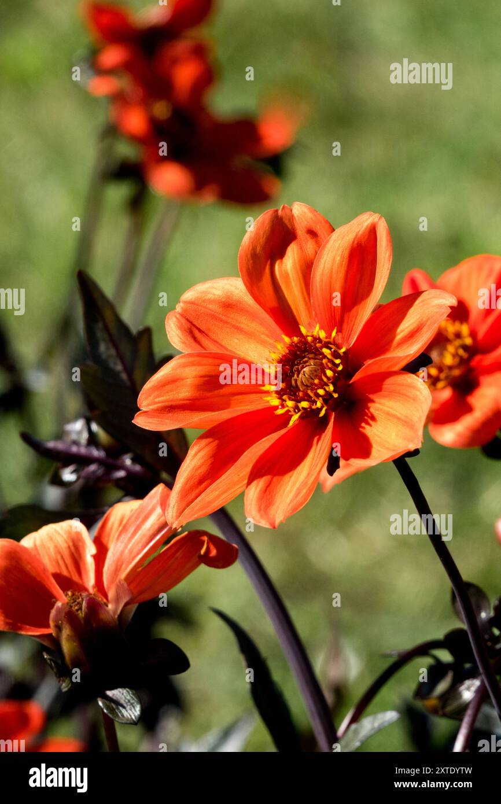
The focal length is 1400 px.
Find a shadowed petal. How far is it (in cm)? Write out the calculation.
Pixel: (195, 393)
Opposite edges: (138, 405), (267, 381)
Apparent size = √((267 − 138)² + (405 − 381)²) = 131 px
Physical size ≈ 3.4 cm
Depth = focal length × physical size ÷ apparent size = 1400 × 3.4 ÷ 131 = 36.3 cm
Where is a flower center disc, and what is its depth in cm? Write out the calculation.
Pixel: (307, 375)
Opposite edges: (291, 424), (321, 329)
Apparent size = √((321 − 291)² + (424 − 329)²) = 100 px
Physical size ≈ 2.6 cm
Depth = focal length × physical size ÷ apparent size = 1400 × 2.6 ÷ 100 = 36.4 cm
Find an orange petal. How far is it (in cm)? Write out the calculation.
Pixel: (352, 275)
Opposite edges: (329, 333), (372, 212)
Apparent size = √((372 − 329)² + (333 − 212)²) = 128 px
Physical size ≈ 3.2 cm
Depth = focal length × physical size ÷ apparent size = 1400 × 3.2 ÷ 128 = 35.0 cm
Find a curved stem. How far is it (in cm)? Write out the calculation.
Pixel: (283, 631)
Opposite edges: (223, 508), (331, 749)
Apparent size = √((331 − 223)² + (749 − 508)²) = 264 px
Physical size ≈ 7.2 cm
Depth = focal length × physical size ÷ apparent size = 1400 × 7.2 ÷ 264 = 38.2 cm
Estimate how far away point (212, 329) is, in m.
0.372
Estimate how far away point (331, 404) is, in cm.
37.2
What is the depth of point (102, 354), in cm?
39.6
